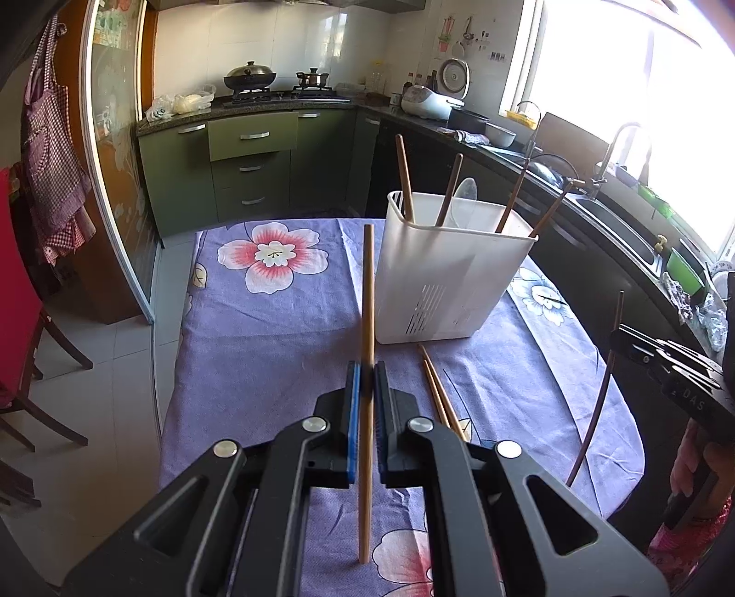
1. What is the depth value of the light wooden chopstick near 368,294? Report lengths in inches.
It's 5.7 in away.
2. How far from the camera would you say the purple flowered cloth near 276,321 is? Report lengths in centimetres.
Maybe 31.5 cm.
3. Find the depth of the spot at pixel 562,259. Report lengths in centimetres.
I'd say 68.5 cm.
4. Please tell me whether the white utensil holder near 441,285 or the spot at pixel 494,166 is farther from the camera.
The spot at pixel 494,166, I'd say.
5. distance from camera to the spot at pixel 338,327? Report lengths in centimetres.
Roughly 32.2 cm from the viewpoint.
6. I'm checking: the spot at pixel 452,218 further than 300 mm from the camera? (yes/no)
No
